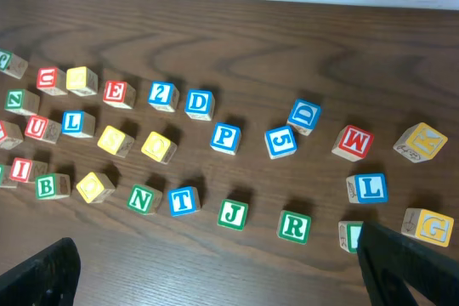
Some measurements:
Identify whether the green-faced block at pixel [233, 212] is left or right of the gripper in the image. right
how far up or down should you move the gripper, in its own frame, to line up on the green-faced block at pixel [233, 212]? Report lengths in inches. down 4.8 in
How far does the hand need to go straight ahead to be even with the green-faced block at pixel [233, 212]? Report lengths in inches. 7.3 in
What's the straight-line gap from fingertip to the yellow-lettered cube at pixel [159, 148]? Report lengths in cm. 25.8 cm
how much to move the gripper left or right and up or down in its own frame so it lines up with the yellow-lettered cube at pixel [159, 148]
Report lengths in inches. left 2.5 in; down 2.6 in
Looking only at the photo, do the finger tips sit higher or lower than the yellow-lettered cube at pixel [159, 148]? lower
